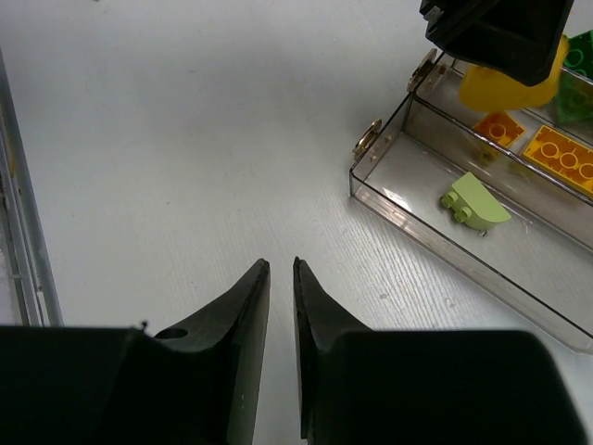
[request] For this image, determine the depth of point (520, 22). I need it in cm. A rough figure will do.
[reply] about 19 centimetres
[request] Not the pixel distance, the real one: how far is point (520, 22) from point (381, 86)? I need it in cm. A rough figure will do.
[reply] about 17 centimetres
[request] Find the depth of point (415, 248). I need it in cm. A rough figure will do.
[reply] about 31 centimetres
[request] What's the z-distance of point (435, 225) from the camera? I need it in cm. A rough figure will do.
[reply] about 31 centimetres
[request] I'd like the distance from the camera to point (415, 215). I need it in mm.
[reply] about 316 millimetres
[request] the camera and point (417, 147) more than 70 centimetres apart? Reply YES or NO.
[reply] NO
